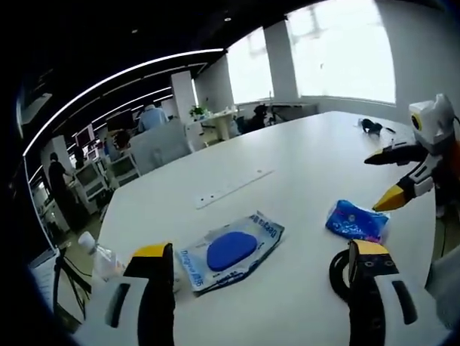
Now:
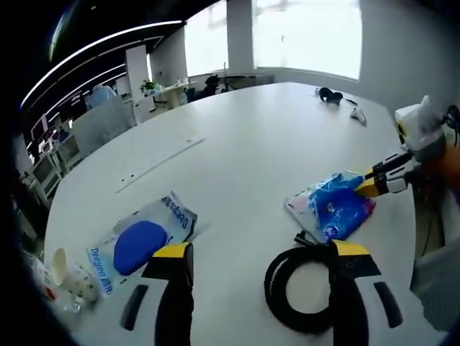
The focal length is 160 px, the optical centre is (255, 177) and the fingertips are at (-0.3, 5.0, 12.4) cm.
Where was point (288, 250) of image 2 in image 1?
[343, 250]
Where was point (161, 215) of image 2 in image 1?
[251, 228]
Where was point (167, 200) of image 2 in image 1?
[254, 217]
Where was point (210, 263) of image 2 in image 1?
[292, 260]
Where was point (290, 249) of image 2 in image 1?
[344, 250]
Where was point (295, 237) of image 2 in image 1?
[347, 242]
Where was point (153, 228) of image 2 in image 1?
[245, 237]
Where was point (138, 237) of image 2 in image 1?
[231, 243]
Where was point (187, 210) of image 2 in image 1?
[275, 224]
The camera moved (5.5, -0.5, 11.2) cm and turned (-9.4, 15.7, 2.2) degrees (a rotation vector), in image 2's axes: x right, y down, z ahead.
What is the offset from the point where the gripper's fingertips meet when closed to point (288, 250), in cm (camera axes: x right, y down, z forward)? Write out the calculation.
Match in image 1: (343, 250)
Lens distortion: too large to triangulate
Depth by eye ≈ 18.3 cm
Right of the camera ≈ 4.1 cm
Down from the camera ≈ 9.2 cm
From the fingertips = (right, down, depth) - fingertips = (4.1, 9.2, 18.3) - (-0.3, 5.0, 12.4) = (4.4, 4.2, 5.9) cm
If I closed now, would that point be between the fingertips? no
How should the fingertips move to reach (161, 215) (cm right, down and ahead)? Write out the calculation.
Match in image 1: (251, 228)
Lens distortion: too large to triangulate
Depth by eye ≈ 22.6 cm
Right of the camera ≈ -15.5 cm
Down from the camera ≈ 6.4 cm
From the fingertips = (right, down, depth) - fingertips = (-15.5, 6.4, 22.6) - (-0.3, 5.0, 12.4) = (-15.2, 1.4, 10.2) cm
If I closed now, would that point be between the fingertips? no
